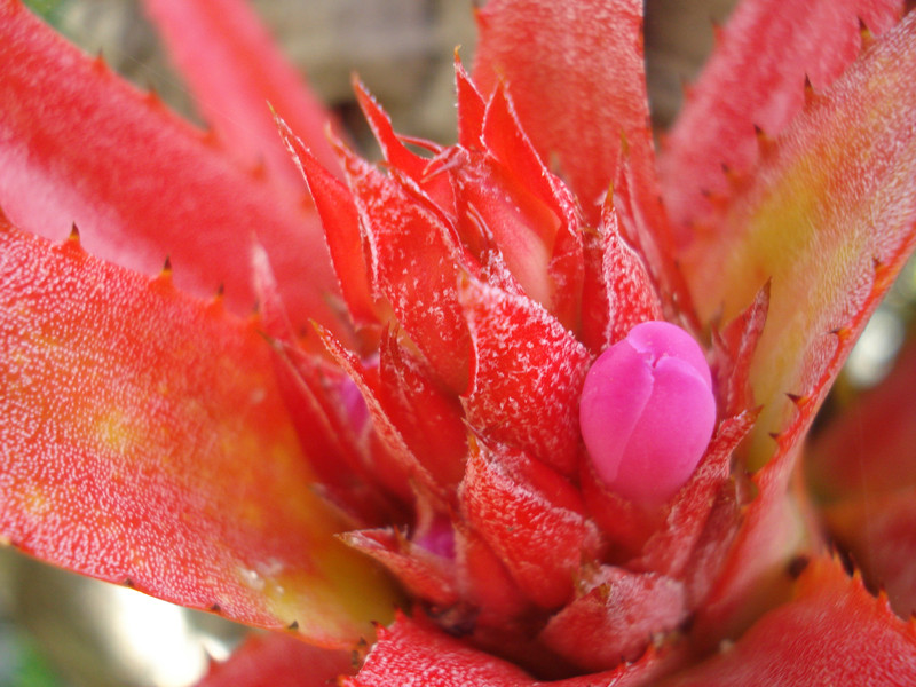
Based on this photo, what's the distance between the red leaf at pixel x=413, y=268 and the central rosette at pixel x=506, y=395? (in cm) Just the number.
0.9
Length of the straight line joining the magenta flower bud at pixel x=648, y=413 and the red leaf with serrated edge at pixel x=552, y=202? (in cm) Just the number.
1.4
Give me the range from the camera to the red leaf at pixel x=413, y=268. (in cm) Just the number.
7.0
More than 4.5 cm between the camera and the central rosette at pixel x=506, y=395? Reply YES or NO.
YES
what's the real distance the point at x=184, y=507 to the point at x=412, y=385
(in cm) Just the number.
1.7
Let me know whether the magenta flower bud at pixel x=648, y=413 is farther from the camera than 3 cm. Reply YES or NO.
YES
